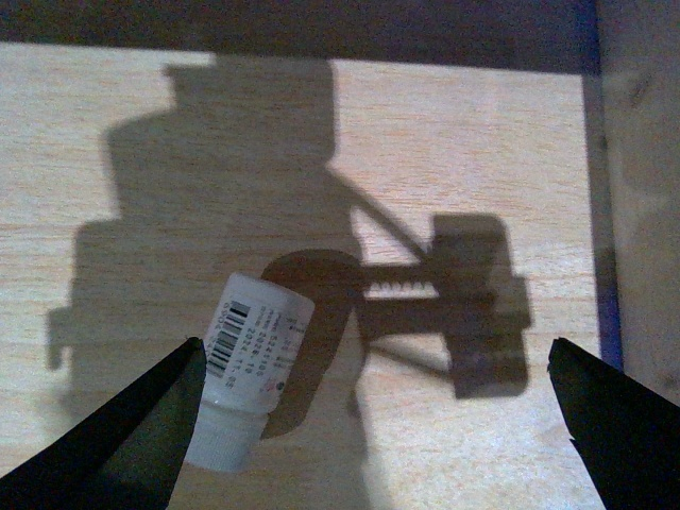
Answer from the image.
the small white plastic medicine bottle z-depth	0.123 meters
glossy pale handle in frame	No
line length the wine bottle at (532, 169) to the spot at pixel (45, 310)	Not in frame
